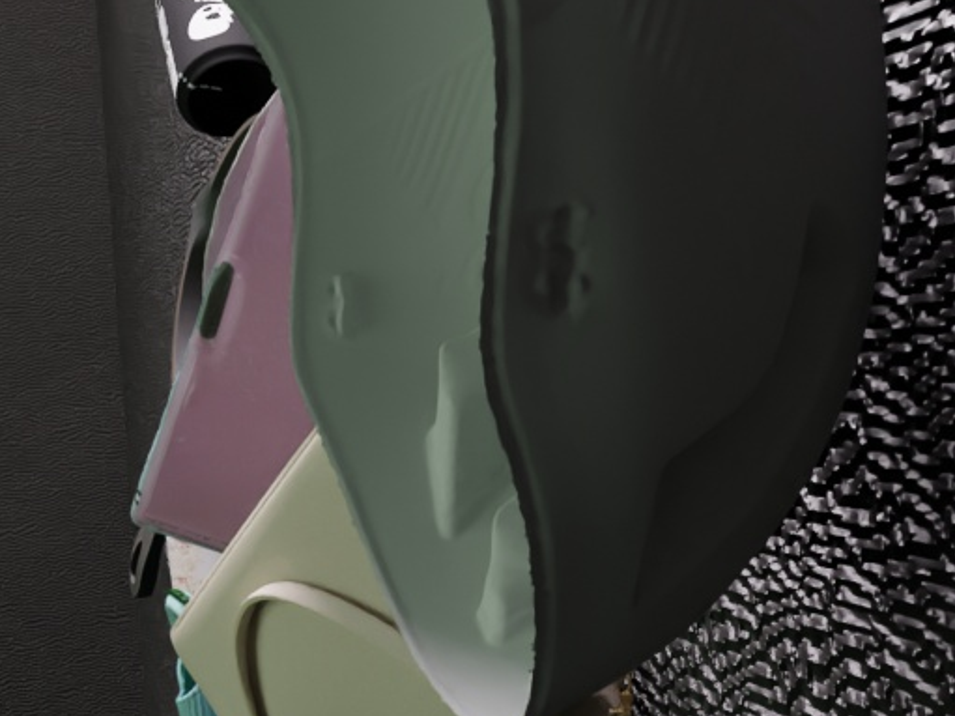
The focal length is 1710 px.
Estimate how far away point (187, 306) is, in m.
1.105
